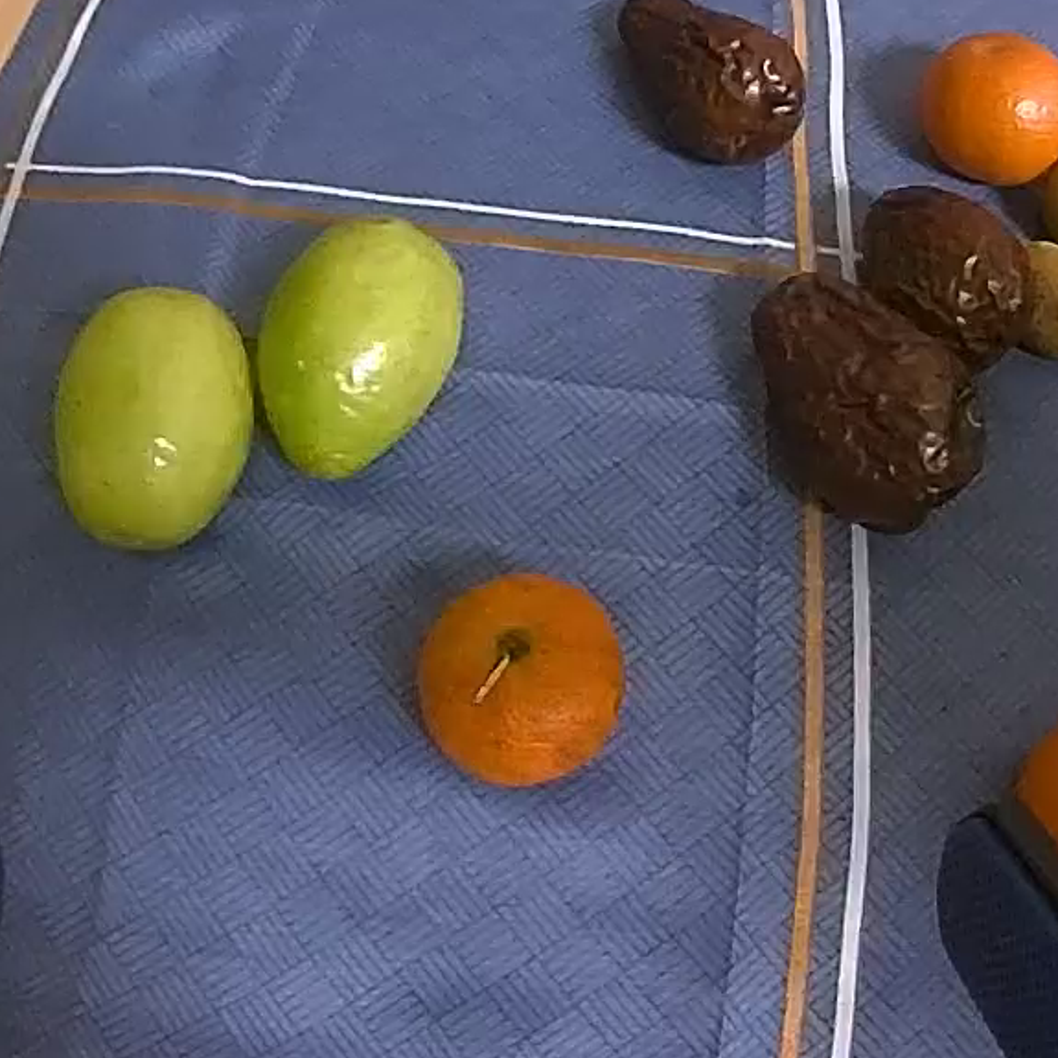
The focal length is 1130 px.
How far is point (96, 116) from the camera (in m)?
0.27
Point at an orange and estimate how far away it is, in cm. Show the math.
Position in the image: (517, 657)
Edge pixels: (520, 573), (520, 786)
Span in the image = 786 - 573 = 213 px
Physical span ≈ 3.6 cm
Distance from the camera = focal length * physical span / span in the image = 1130 * 3.6 / 213 = 19.1 cm
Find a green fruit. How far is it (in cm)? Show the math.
Position in the image: (365, 317)
Edge pixels: (283, 449), (426, 235)
Span in the image = sqrt((426 - 283)^2 + (449 - 235)^2) = 257 px
Physical span ≈ 4.9 cm
Distance from the camera = focal length * physical span / span in the image = 1130 * 4.9 / 257 = 21.5 cm
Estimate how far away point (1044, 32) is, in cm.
26.5
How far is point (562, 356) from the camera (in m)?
0.23
